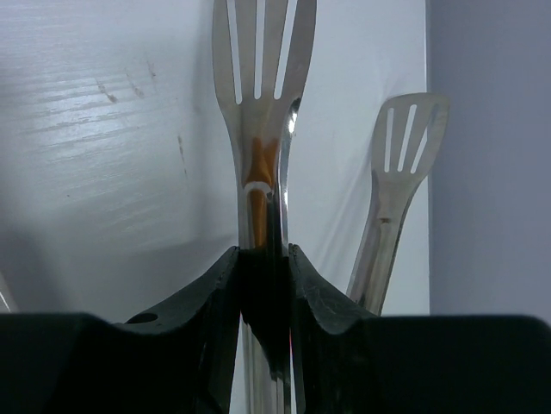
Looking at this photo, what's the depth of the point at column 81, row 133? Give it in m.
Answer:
Looks like 0.113 metres.
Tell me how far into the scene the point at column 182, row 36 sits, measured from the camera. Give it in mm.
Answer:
The point at column 182, row 36 sits about 132 millimetres away.
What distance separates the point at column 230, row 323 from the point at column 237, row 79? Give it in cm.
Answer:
That's roughly 9.2 centimetres.
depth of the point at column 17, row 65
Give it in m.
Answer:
About 0.100 metres from the camera.
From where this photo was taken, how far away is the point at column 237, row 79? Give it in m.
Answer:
Roughly 0.135 metres from the viewpoint.
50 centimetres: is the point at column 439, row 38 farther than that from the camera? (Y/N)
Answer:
N
